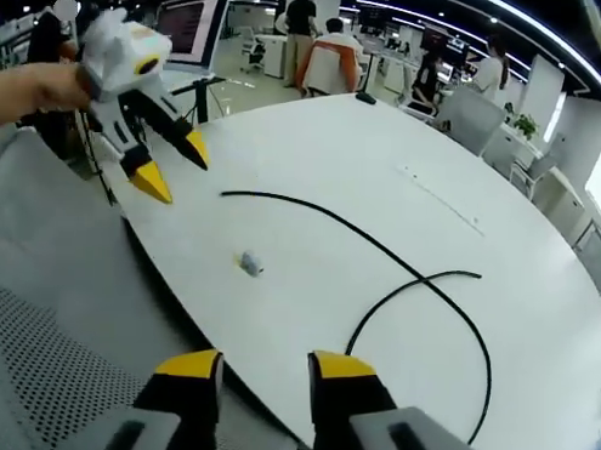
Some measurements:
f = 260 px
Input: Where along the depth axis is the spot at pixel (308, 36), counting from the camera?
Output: 3.053 meters
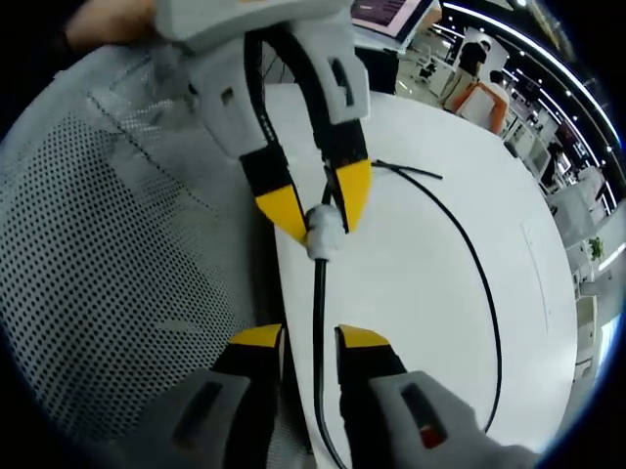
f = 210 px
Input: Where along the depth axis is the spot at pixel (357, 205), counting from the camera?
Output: 0.118 meters
